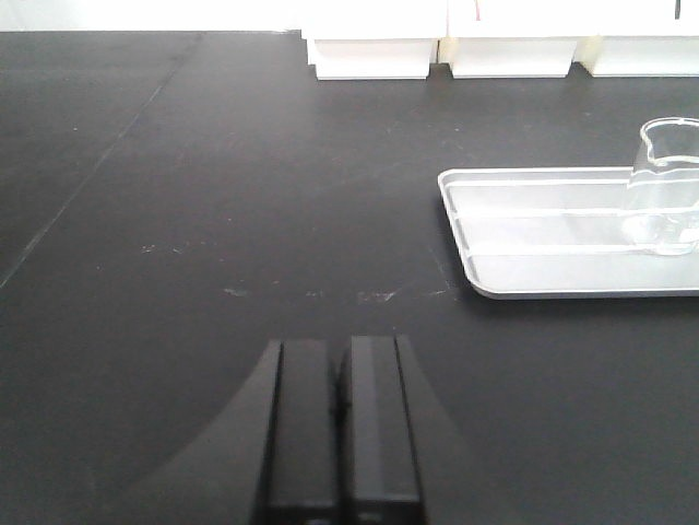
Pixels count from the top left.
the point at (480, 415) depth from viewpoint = 0.257 m
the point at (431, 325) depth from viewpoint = 0.304 m
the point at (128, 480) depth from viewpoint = 0.235 m
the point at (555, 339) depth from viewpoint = 0.295 m
